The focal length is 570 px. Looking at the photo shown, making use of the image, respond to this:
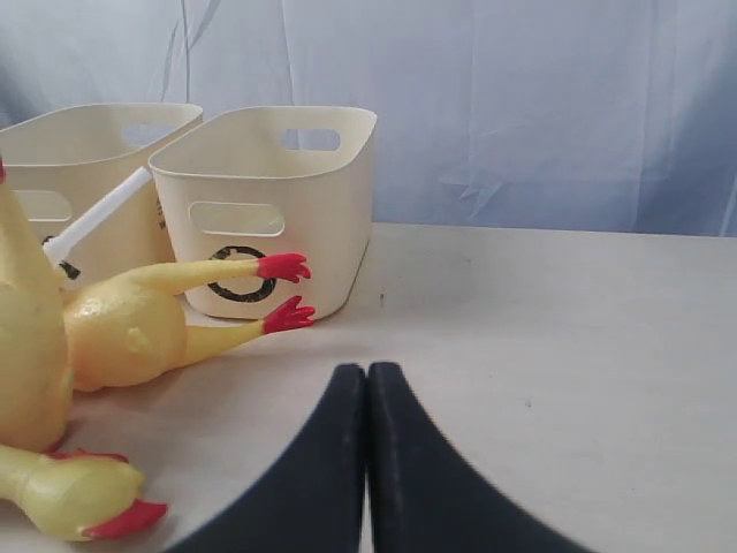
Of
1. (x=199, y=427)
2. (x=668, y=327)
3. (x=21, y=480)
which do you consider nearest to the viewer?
(x=21, y=480)

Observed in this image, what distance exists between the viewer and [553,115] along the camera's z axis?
74.8cm

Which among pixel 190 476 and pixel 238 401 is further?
pixel 238 401

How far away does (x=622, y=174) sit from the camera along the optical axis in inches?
30.26

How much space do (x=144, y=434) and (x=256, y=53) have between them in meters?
0.552

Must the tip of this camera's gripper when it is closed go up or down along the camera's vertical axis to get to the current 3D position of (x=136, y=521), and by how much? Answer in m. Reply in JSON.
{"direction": "down", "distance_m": 0.118}

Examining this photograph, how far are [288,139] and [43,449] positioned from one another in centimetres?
43.3

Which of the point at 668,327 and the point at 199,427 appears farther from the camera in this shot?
the point at 668,327

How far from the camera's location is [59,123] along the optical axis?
66.2 cm

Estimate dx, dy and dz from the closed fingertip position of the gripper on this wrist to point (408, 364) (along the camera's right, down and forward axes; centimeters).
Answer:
(3.4, 6.0, 34.3)

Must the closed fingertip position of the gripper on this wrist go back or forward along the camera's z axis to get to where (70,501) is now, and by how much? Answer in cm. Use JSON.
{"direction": "forward", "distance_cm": 18.8}

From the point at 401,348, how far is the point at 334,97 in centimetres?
43.2

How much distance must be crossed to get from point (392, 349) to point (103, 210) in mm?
251

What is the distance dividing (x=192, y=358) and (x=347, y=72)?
1.528ft

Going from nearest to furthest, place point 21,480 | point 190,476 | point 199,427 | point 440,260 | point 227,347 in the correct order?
point 21,480, point 190,476, point 199,427, point 227,347, point 440,260

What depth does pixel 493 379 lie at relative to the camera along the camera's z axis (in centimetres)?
44.4

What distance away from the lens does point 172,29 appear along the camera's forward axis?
0.790 metres

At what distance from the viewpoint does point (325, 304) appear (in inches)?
20.08

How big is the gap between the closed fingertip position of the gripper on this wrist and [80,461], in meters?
0.282

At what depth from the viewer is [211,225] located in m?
0.478

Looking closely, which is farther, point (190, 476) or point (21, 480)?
point (190, 476)

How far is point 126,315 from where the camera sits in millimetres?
397

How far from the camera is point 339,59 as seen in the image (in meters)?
0.761

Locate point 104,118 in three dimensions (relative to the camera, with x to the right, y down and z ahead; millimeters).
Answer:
(-323, -164, 703)

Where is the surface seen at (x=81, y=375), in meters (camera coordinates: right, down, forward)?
(-0.204, 0.088, 0.408)

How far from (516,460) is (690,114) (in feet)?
1.830

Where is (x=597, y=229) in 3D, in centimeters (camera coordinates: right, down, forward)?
(32.8, -3.1, 81.2)
